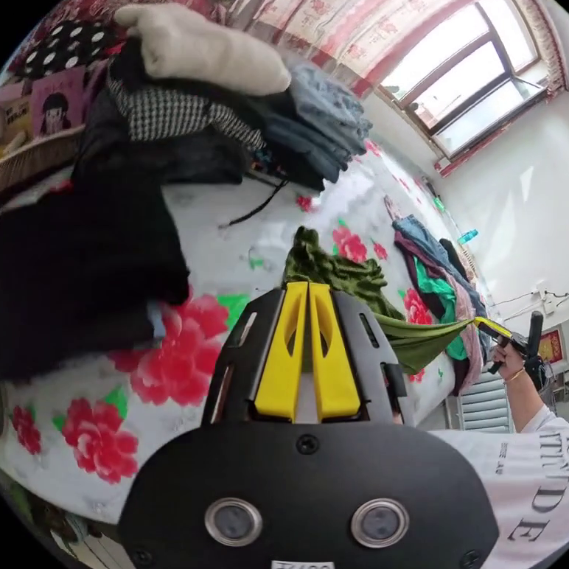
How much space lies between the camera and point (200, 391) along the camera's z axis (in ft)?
0.931

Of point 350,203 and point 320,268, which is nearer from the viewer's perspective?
point 320,268

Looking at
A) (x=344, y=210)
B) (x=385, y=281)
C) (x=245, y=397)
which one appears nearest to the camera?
(x=245, y=397)

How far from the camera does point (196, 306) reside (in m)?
0.335

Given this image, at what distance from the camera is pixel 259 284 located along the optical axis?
0.409 meters

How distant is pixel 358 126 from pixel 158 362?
0.732m

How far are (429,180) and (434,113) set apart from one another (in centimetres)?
82.5

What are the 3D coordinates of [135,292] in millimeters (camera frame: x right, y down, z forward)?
(-174, 10, 209)

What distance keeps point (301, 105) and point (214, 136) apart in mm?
209

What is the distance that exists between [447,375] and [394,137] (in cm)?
202.8

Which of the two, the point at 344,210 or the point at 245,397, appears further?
the point at 344,210

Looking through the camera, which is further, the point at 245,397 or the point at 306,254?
the point at 306,254

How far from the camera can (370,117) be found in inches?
52.95

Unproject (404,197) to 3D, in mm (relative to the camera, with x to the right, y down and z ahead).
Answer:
(776, -580, 1148)

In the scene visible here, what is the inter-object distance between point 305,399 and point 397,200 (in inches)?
46.39

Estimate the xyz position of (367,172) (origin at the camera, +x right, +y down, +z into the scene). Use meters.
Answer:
(0.445, -0.630, 0.991)

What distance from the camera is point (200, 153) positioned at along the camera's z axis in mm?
366

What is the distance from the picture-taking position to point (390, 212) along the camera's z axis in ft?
2.890

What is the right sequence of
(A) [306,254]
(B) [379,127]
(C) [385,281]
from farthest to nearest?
(B) [379,127] → (C) [385,281] → (A) [306,254]

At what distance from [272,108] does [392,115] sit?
167.9cm

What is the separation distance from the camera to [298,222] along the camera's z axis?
1.758ft

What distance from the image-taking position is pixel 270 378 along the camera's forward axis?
0.232 ft

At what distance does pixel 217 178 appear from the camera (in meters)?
0.444
